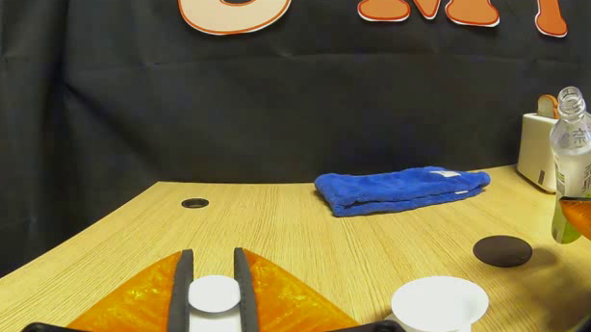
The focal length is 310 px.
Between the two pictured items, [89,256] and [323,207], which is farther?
[323,207]

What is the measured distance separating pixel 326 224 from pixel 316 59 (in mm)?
394

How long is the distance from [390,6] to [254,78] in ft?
1.22

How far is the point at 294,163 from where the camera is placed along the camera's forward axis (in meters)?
0.73

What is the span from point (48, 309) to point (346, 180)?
1.920 feet

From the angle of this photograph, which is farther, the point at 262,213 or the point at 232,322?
the point at 262,213

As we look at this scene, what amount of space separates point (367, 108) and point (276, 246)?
401 millimetres

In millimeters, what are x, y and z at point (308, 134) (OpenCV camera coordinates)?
(31, -81, 704)

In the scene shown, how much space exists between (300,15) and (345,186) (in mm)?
425

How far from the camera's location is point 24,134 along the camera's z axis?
461mm

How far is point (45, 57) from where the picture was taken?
50.6cm

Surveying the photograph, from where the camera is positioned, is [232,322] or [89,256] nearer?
[232,322]

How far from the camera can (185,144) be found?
727 millimetres

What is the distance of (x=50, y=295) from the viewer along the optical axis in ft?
0.80

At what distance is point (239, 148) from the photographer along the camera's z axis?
72.3cm

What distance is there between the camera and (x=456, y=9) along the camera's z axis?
0.57 m

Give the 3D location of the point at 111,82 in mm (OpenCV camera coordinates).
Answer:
(-470, -240, 661)

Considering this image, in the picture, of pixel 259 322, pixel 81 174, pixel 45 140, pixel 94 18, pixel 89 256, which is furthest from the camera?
pixel 81 174

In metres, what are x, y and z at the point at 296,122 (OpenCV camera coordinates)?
(0.005, -0.110, 0.695)

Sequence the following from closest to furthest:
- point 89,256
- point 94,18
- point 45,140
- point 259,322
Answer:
1. point 259,322
2. point 89,256
3. point 45,140
4. point 94,18

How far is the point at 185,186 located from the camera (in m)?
0.75

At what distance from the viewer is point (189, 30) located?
633 mm

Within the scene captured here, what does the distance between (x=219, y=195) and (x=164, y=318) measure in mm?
611
